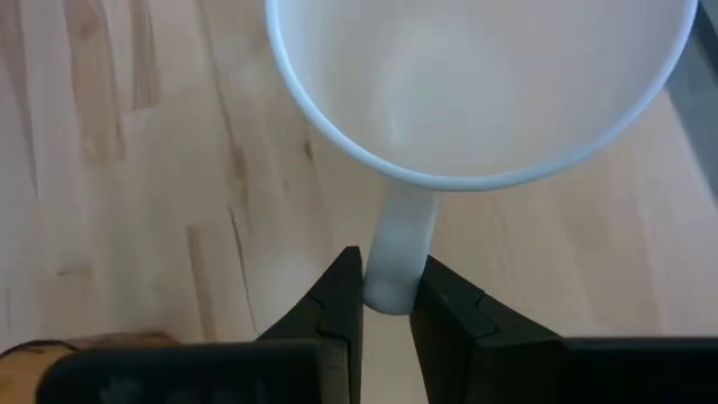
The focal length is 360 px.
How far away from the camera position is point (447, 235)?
186mm

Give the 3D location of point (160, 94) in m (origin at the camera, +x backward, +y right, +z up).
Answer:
(-0.362, -0.196, 0.107)

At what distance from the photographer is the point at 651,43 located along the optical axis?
0.084m

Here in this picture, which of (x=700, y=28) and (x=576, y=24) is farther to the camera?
(x=700, y=28)

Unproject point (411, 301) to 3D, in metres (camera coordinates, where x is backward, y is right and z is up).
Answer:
(-0.090, 0.013, -0.024)

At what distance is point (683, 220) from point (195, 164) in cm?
36.3

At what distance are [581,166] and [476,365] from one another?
0.556 feet

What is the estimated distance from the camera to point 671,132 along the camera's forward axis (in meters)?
0.193

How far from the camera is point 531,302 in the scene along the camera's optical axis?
0.179 meters

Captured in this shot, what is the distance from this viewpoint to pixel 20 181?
34.7 cm

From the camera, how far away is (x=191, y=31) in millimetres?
375

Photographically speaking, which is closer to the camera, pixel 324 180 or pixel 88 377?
pixel 88 377

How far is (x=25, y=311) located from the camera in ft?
1.065

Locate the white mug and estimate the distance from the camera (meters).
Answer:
[482,85], 0.124 meters

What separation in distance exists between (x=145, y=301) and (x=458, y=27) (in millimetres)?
335

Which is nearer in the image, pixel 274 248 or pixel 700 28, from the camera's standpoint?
pixel 274 248

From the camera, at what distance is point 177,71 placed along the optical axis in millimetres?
367

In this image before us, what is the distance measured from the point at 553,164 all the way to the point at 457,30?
0.228ft
